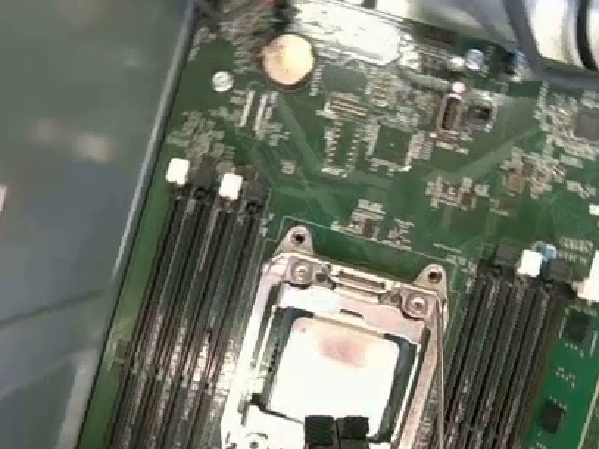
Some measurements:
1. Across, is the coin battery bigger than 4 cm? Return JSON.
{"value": false}
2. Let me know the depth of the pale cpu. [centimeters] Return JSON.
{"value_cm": 22.3}
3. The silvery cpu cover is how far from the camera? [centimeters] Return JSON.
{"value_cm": 22.5}
